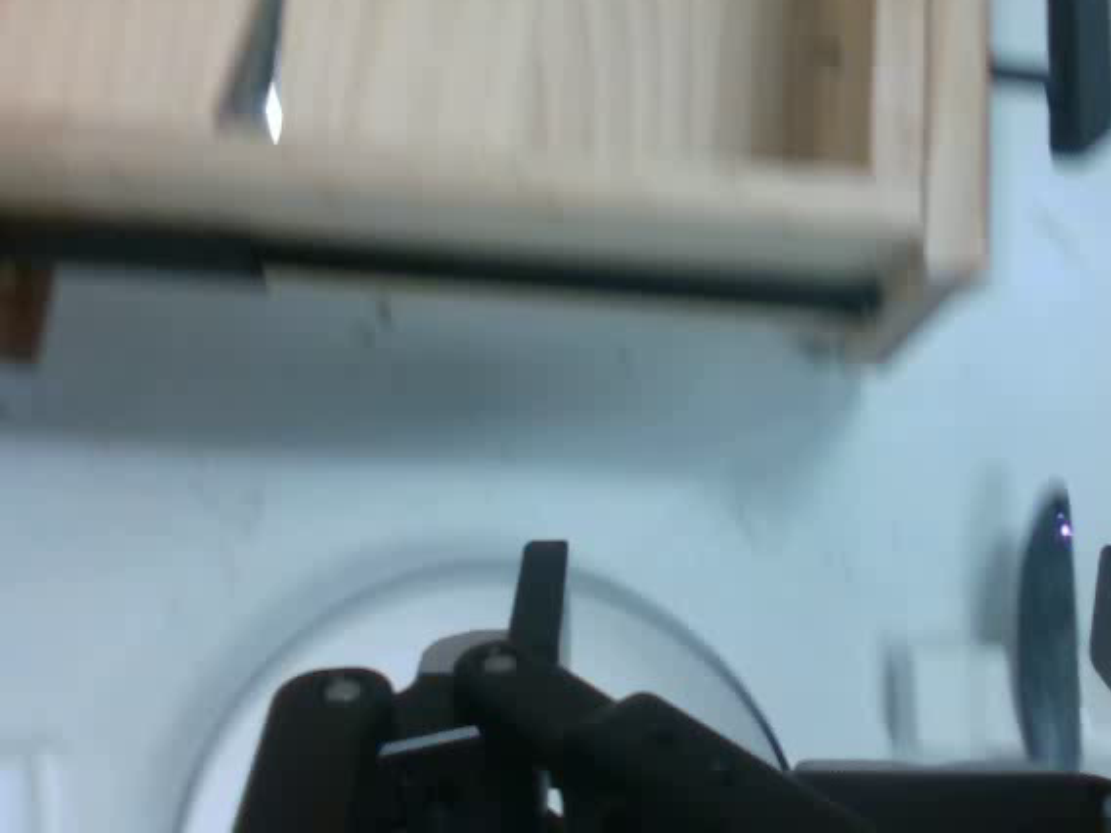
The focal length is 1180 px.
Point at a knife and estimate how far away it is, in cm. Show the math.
Position in the image: (1047, 661)
Edge pixels: (1016, 631), (1076, 629)
Size in the image = √((1076 - 1016)² + (631 - 629)²) = 60 px
Actual size ≈ 1.7 cm
Depth = focal length · actual size / size in the image = 1180 · 1.7 / 60 = 33.4 cm
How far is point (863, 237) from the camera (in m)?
0.31
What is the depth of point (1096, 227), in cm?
42.5
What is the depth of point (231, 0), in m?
0.44
